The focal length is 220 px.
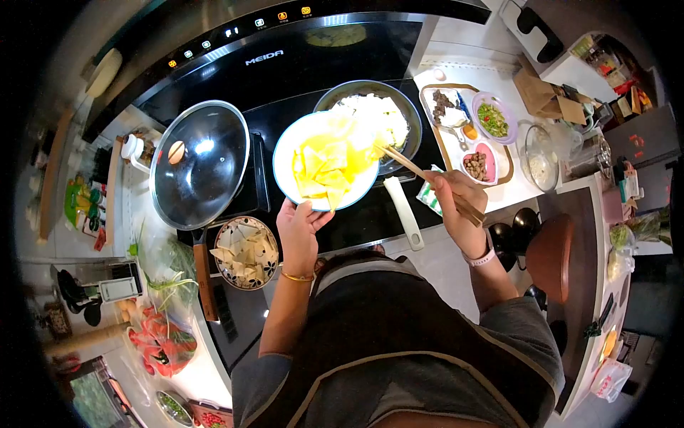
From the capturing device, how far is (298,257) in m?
0.327

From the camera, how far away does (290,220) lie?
13.69 inches

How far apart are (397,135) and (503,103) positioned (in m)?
0.489

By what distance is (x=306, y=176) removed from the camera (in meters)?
0.395

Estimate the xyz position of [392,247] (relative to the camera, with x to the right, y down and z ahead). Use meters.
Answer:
(0.255, 0.214, 1.315)

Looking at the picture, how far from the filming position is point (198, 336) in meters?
0.512

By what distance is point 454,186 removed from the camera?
0.844 feet

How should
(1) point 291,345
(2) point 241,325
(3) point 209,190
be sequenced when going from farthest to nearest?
(2) point 241,325, (3) point 209,190, (1) point 291,345

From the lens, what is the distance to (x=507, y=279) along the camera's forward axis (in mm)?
304

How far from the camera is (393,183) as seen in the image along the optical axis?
484 millimetres

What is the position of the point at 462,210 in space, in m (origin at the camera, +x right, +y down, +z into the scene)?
(0.141, -0.003, 0.250)

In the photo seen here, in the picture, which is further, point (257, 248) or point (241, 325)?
point (241, 325)

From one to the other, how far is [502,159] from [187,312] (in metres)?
1.149

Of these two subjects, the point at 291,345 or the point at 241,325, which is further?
the point at 241,325

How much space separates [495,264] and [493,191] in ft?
1.233

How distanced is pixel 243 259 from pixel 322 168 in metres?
0.353

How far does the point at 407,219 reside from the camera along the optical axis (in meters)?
0.457

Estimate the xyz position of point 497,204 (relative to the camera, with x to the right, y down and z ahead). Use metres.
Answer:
(0.486, -0.026, 0.609)

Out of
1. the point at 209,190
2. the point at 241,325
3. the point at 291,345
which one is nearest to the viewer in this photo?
the point at 291,345

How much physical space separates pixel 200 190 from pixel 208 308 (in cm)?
32.1

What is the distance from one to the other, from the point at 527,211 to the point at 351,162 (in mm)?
1623

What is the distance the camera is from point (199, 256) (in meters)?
0.400
